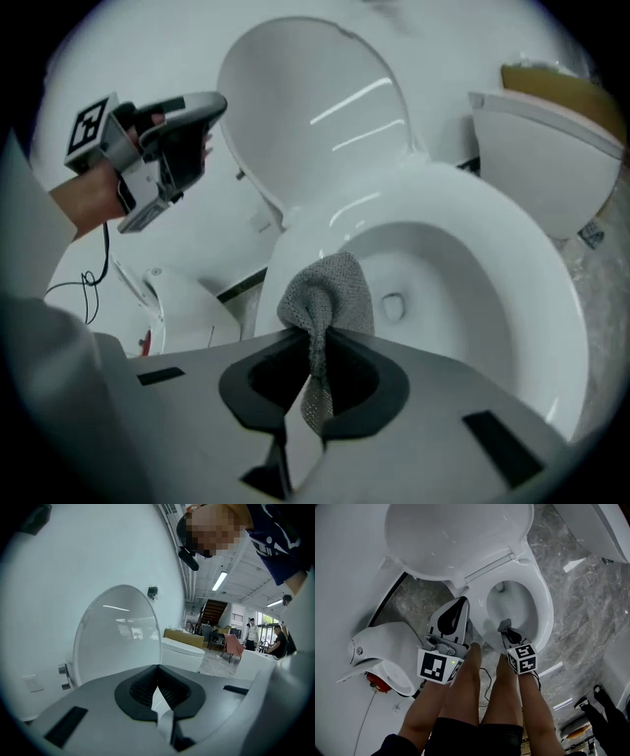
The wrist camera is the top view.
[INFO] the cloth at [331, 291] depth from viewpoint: 10.8 centimeters
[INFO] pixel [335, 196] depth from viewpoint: 27.6 centimeters
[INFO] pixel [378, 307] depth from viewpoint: 38.4 centimeters
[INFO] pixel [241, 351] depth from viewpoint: 6.1 centimeters
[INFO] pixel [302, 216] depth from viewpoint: 29.4 centimeters
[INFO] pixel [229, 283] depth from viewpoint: 95.5 centimeters
